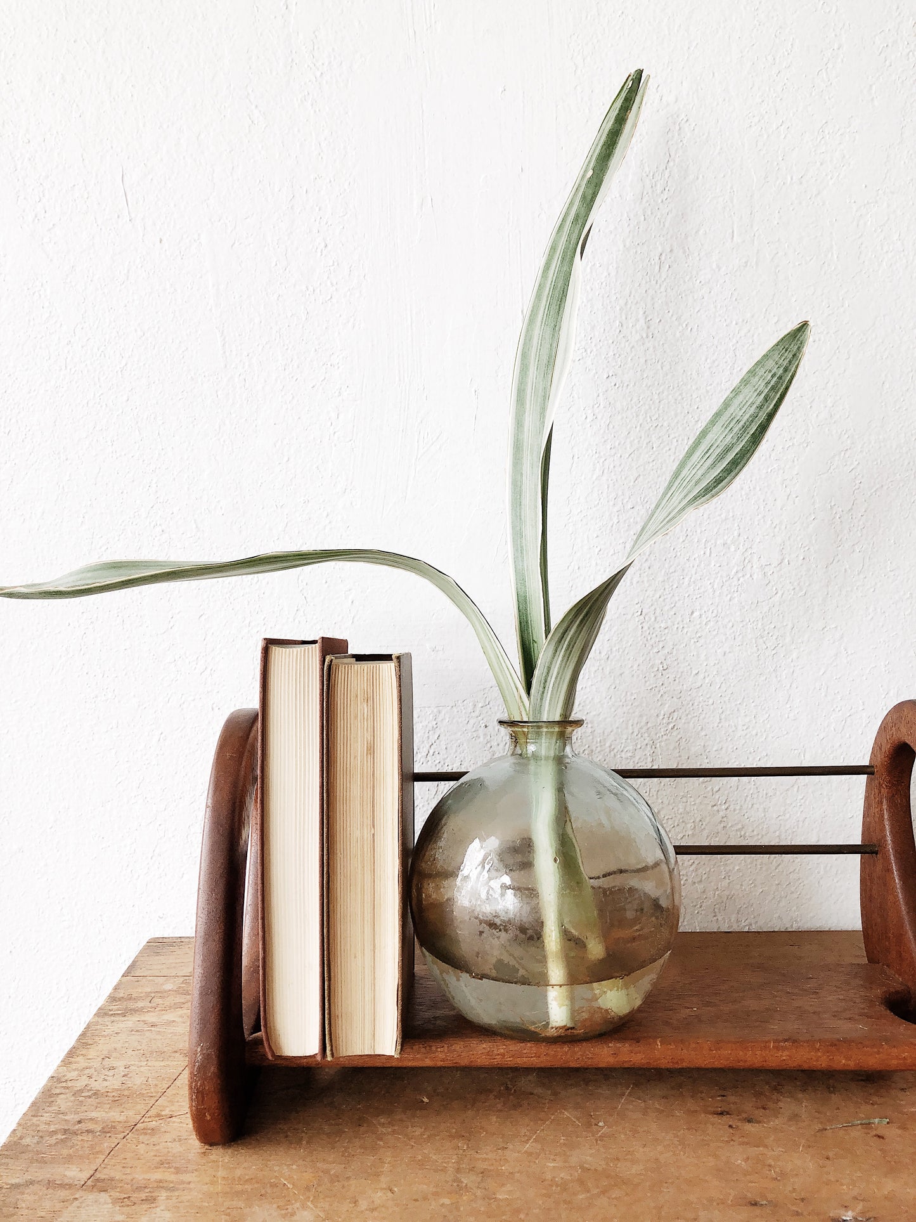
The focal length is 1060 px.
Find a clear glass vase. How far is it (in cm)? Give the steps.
Position in the image: (545, 892)
Edges: (528, 721), (560, 1039)
Span in pixels = sqrt((560 - 528)^2 + (1039 - 721)^2) = 320 px
True span: about 15.1 cm
Distance from the camera = focal length * true span / span in pixels = 1060 * 15.1 / 320 = 50.0 cm
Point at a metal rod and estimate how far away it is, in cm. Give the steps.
Position in the image: (711, 771)
Edges: (414, 775), (872, 768)
Span in pixels = sqrt((872 - 414)^2 + (775 - 768)^2) = 458 px
True span: about 27.8 cm
Distance from the camera = focal length * true span / span in pixels = 1060 * 27.8 / 458 = 64.3 cm
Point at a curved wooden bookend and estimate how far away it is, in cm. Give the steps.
Position in the image: (225, 940)
Edges: (214, 1141), (239, 709)
Span in pixels = sqrt((239 - 214)^2 + (1141 - 709)^2) = 433 px
True span: about 19.8 cm
Distance from the camera = focal length * true span / span in pixels = 1060 * 19.8 / 433 = 48.5 cm
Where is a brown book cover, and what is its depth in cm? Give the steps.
Position in the image: (257, 831)
Edges: (271, 1058), (300, 640)
Span in pixels = sqrt((300 - 271)^2 + (1058 - 640)^2) = 419 px
True span: about 20.5 cm
Distance from the camera = focal length * true span / span in pixels = 1060 * 20.5 / 419 = 51.9 cm
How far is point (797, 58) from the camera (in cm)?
67.4
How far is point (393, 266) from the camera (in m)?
0.686
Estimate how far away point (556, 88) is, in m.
0.676
